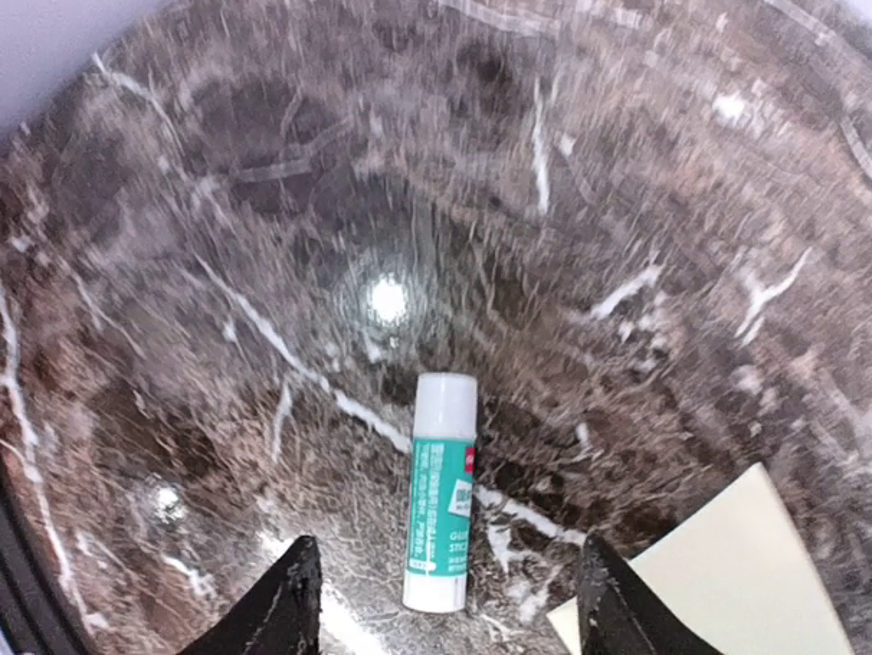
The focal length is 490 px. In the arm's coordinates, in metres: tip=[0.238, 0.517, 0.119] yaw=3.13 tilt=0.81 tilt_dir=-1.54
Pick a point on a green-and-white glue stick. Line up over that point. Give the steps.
Green-and-white glue stick: pixel (438, 490)
Going straight down, the gripper lands at: (458, 531)
Error right in the picture ≈ -0.007 m
Error up in the picture ≈ 0.016 m
Picture right, in the arm's axes = (cos(yaw), sin(yaw)) = (cos(3.13), sin(3.13)) = (-1.000, 0.012)
Picture up, in the arm's axes = (-sin(yaw), cos(yaw)) = (-0.012, -1.000)
Move = error right · picture right + error up · picture up = -0.007 · (-1.000, 0.012) + 0.016 · (-0.012, -1.000) = (0.007, -0.016) m
New position = tip + move = (0.238, 0.517) + (0.007, -0.016) = (0.245, 0.501) m
Distance to move = √(0.007² + (-0.016)²) = 0.017 m
Lined up already (within 0.02 m)? 0.017 < 0.02, so yes
